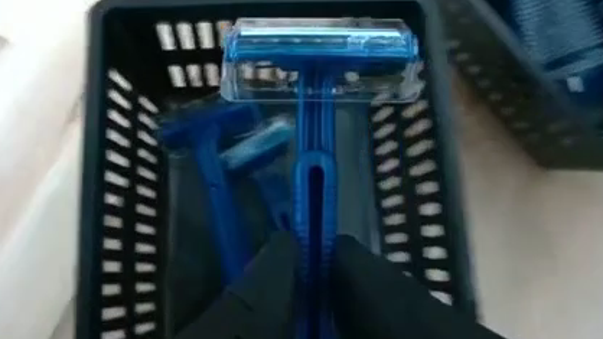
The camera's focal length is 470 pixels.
Now determine: the black slotted basket seen at (126, 196) or point (509, 182), which is farther from the camera?
point (509, 182)

How far from the camera would you say the blue disposable razor seen at (313, 124) is?
100 mm

Which is the more faraway one, point (119, 16) or point (231, 276)?
point (231, 276)

i need the depth for point (395, 196)
178 mm

Could you tell me how far apart the blue disposable razor seen at (313, 124) and point (74, 127) really are?
136 mm

Is distance camera to point (600, 28) smaller than 370 mm?
yep

What depth does the camera see point (592, 59) at?
209 mm

how far apart the black slotted basket seen at (126, 196) and point (119, 16)
59 mm

